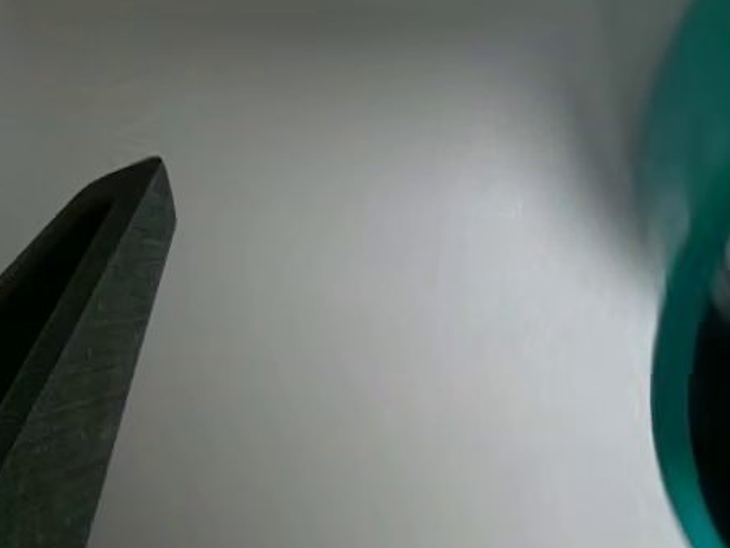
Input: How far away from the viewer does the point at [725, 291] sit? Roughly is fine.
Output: The point at [725, 291] has a depth from the camera of 7 inches.
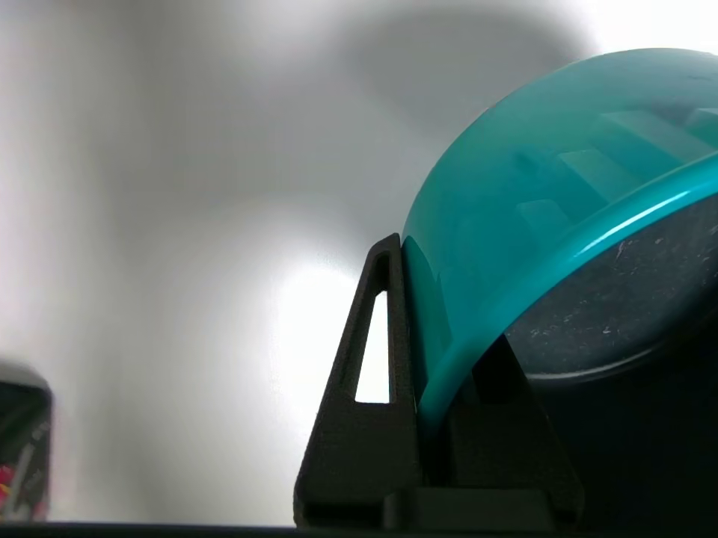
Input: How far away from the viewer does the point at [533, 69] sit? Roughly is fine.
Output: The point at [533, 69] has a depth from the camera of 7 inches.
